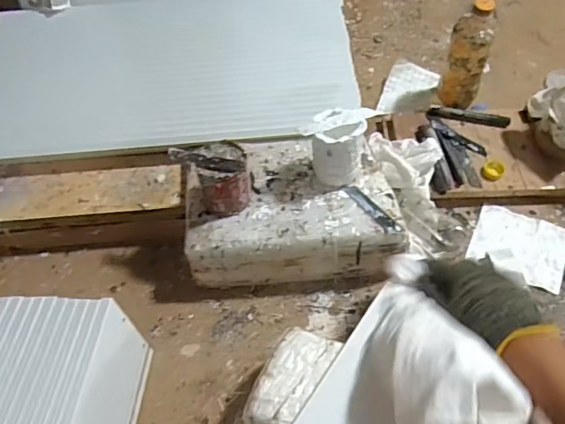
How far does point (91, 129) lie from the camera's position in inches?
31.43

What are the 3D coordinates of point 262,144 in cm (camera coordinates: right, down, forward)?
(-2.9, -9.9, 74.1)

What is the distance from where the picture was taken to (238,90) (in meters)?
0.846

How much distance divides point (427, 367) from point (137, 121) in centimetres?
59.5

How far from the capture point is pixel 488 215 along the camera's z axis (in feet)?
2.509

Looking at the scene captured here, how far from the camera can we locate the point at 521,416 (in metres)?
0.409

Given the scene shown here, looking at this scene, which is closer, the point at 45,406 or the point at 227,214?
the point at 45,406

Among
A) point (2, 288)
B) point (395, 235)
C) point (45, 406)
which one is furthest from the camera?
point (2, 288)

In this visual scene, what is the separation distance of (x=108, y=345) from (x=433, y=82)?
72.6 cm

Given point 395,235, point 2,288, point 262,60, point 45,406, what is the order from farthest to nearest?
point 262,60, point 2,288, point 395,235, point 45,406

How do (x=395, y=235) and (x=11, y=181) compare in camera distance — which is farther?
(x=11, y=181)

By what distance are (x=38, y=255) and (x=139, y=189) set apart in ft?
0.594

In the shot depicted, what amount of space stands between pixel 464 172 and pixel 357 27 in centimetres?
43.4

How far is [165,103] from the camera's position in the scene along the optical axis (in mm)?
833

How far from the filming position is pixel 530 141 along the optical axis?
31.81 inches

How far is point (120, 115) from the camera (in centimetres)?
81.5

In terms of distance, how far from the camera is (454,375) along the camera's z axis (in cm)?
39.7

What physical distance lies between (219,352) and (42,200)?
33.6 cm

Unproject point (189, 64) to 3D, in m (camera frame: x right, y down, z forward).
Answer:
(-0.163, -0.257, 0.883)

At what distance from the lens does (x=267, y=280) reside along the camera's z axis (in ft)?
2.259

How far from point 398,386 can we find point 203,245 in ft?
0.997

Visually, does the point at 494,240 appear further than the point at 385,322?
Yes

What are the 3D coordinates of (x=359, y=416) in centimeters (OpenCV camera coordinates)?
(7.1, 18.9, 46.6)
